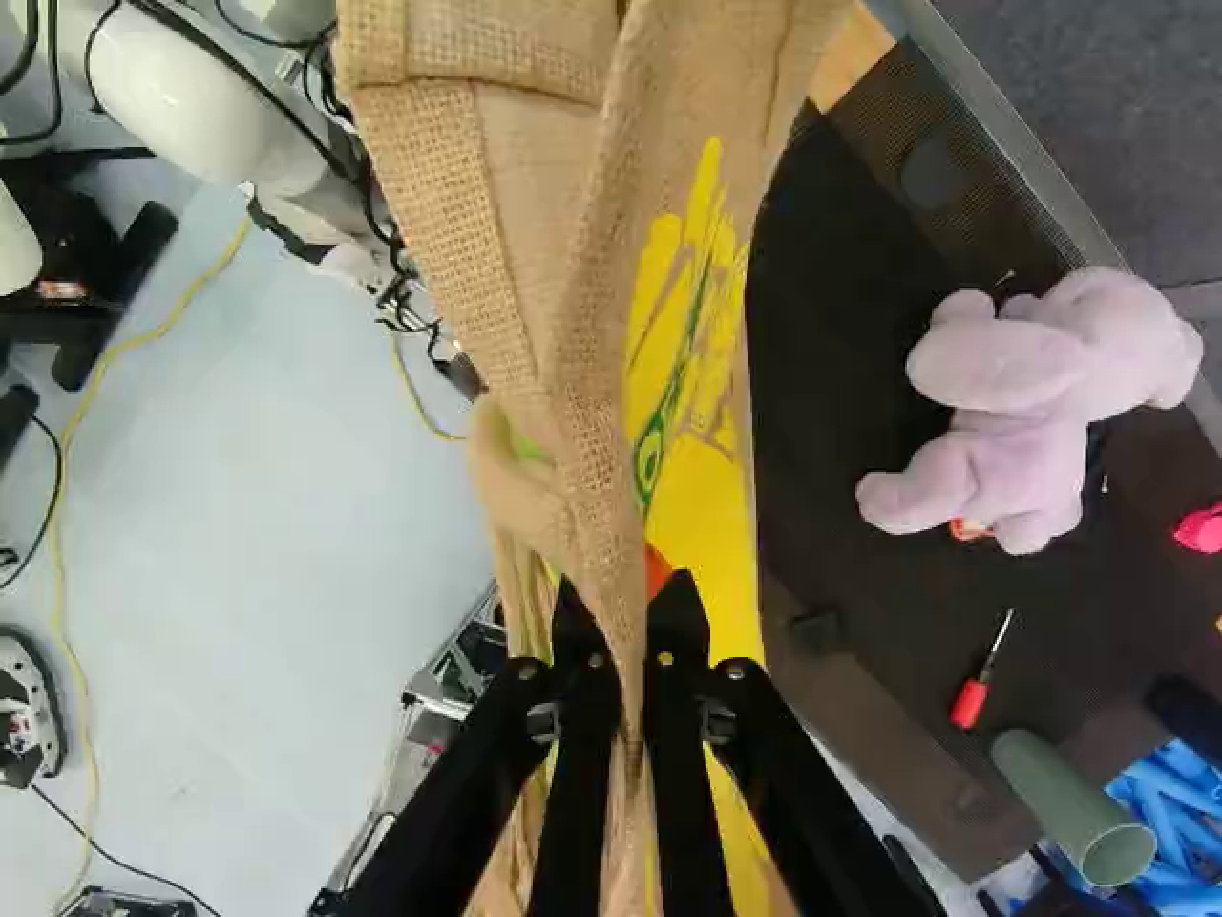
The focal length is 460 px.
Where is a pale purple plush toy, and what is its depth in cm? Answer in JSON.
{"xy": [1089, 352], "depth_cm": 36.2}
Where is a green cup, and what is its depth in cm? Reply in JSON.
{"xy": [1104, 841], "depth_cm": 50.4}
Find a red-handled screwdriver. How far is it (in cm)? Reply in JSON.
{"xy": [969, 702], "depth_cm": 61.0}
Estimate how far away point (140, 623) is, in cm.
137.8
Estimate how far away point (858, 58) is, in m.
0.485
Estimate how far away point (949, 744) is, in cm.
65.0
